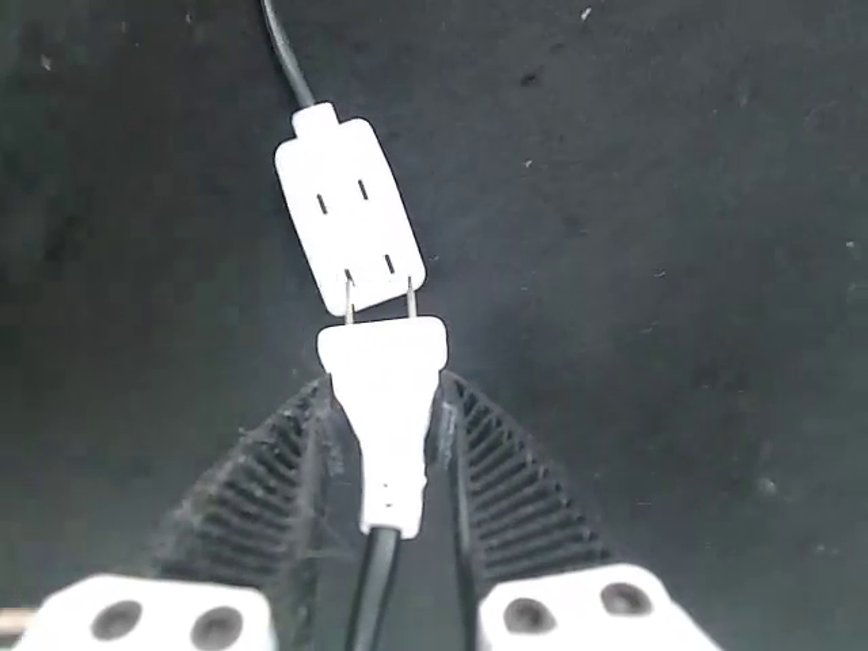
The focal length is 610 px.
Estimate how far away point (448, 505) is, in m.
0.21
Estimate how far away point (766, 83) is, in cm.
19.8
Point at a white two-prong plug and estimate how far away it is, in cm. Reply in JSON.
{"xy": [384, 407], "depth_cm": 12.2}
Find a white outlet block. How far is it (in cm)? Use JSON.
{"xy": [347, 210], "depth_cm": 16.9}
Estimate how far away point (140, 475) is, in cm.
19.7
